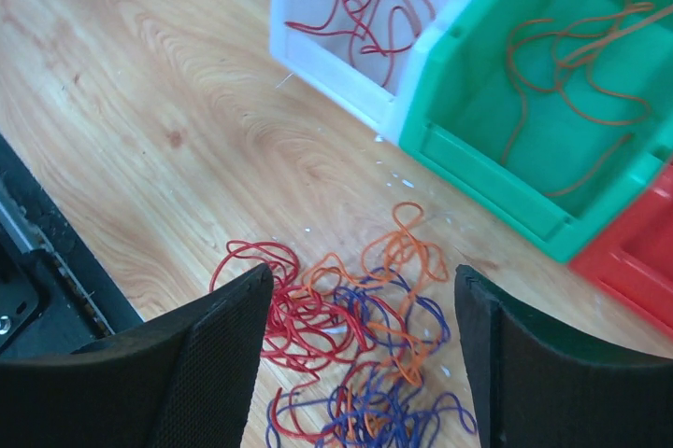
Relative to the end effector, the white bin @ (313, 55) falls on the left.
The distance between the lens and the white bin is 10.4 in.
